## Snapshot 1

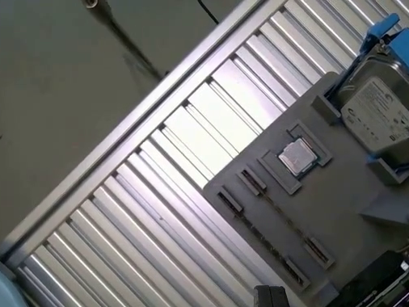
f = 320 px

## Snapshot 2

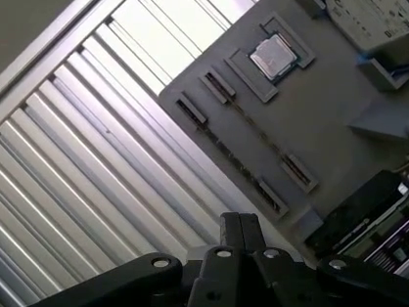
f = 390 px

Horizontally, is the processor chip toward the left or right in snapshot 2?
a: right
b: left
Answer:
a: right
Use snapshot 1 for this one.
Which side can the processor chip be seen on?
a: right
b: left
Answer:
a: right
